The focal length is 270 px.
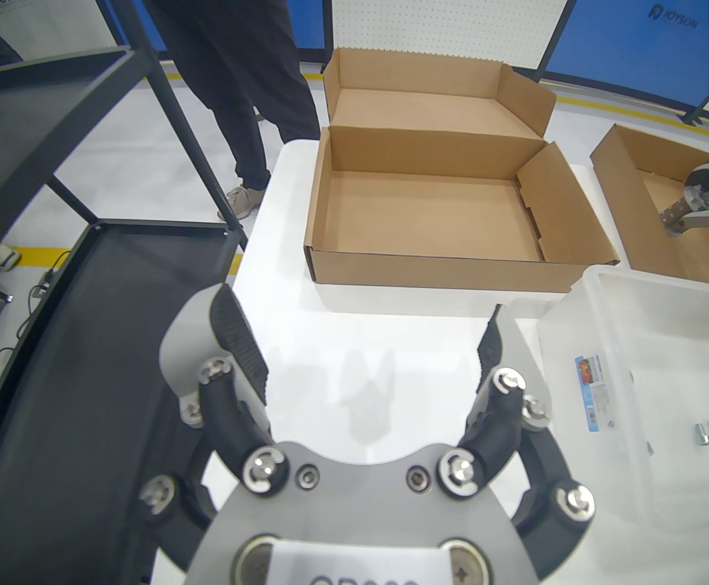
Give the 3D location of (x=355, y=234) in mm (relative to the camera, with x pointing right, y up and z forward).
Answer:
(6, 78, 342)

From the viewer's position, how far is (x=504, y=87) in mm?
444

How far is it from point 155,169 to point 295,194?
1303 mm

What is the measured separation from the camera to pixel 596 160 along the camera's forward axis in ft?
1.374

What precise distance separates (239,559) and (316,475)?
0.021 metres

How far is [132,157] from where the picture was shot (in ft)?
4.174

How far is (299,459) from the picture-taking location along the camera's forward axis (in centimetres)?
6.2

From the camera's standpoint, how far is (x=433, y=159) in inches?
14.83

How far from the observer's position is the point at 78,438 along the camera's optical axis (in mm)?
398

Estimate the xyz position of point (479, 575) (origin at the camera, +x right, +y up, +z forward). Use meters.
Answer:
(0.024, -0.053, 0.045)

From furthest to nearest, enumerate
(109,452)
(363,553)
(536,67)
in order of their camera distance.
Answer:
(536,67)
(109,452)
(363,553)

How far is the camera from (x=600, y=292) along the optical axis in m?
0.205

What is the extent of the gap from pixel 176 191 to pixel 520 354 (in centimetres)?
144.7

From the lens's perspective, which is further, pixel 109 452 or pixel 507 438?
pixel 109 452

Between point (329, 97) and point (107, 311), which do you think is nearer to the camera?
point (329, 97)

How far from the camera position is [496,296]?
0.304 meters

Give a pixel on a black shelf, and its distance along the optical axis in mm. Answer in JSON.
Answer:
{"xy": [112, 311], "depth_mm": 508}

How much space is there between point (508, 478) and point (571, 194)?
1.073ft
